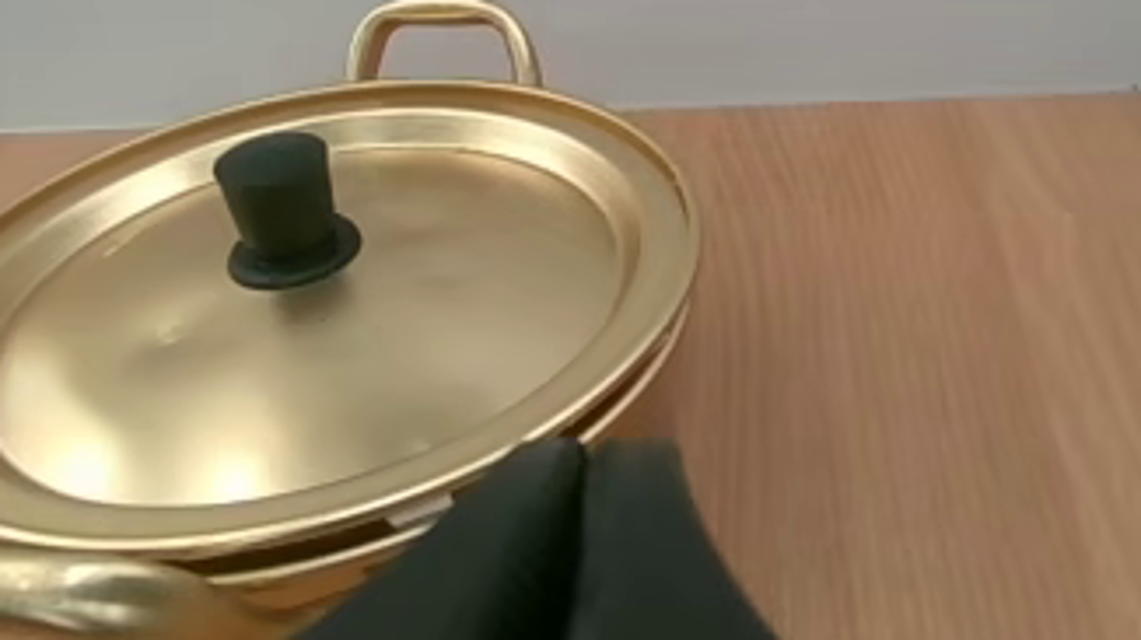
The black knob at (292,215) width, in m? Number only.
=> 0.020
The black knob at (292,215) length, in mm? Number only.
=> 30
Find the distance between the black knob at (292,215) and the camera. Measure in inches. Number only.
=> 10.7
